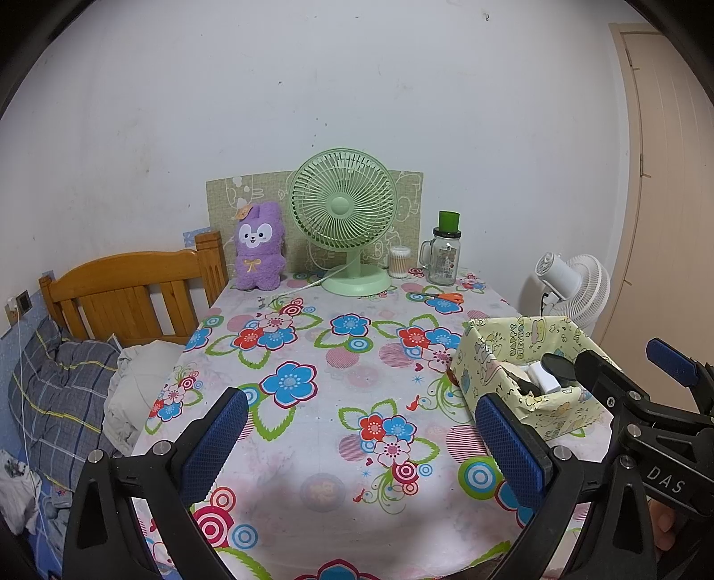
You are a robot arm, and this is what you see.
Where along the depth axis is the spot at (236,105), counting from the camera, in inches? It's about 20 in away.
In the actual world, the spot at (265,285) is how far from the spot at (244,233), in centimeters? Estimated: 14 cm.
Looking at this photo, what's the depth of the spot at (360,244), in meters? Its depth is about 0.56 m.
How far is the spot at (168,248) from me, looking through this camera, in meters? Somewhere near 0.66 m.
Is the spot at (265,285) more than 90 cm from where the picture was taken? nope
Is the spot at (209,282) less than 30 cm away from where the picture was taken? nope
